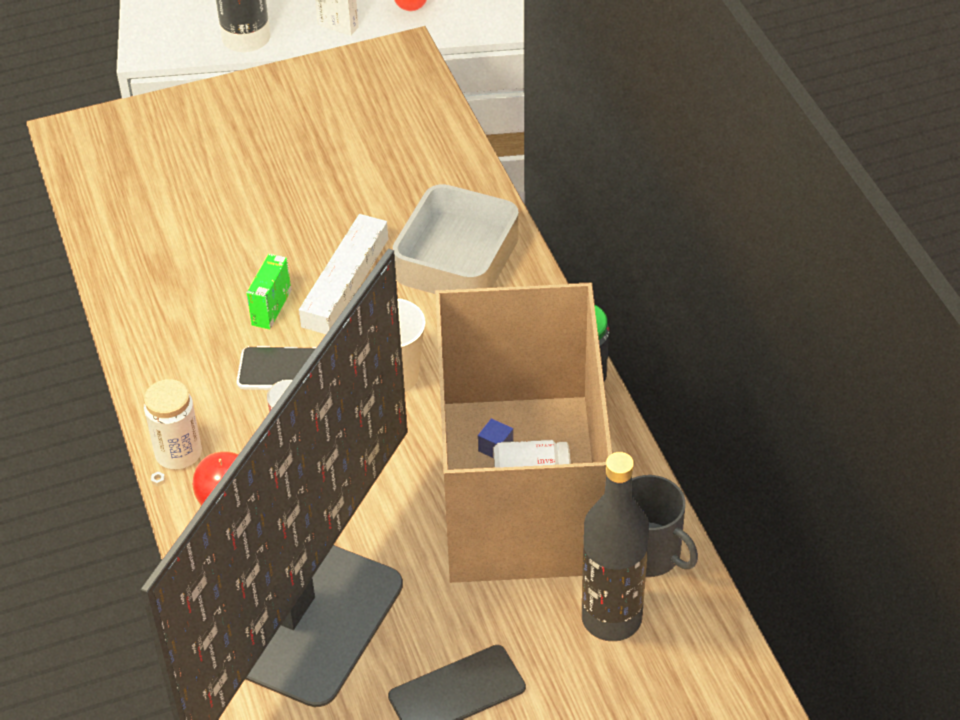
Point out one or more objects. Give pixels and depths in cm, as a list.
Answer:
- jar (172,424): 249.9 cm
- cube (494,436): 255.1 cm

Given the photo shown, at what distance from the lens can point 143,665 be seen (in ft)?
10.429

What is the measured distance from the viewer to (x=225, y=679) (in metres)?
2.205

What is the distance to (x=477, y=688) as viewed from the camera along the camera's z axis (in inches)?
91.54

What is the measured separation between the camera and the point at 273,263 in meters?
2.732

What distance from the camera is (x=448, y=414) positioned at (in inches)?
103.29

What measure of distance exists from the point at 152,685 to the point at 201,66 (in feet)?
3.552

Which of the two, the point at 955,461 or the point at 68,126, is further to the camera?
the point at 68,126

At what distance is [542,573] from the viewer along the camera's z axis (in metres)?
2.435

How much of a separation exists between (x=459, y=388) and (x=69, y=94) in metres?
1.867

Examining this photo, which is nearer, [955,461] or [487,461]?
[955,461]

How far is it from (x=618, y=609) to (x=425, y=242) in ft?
2.449

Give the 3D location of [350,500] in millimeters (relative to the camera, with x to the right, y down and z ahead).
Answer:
(-160, 174, 2394)

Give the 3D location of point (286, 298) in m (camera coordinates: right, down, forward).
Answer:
(-0.278, -0.088, 2.777)

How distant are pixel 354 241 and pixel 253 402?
304mm

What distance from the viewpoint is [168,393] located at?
250.4cm

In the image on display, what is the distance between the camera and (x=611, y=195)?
3.072 metres

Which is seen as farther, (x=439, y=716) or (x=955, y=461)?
(x=439, y=716)
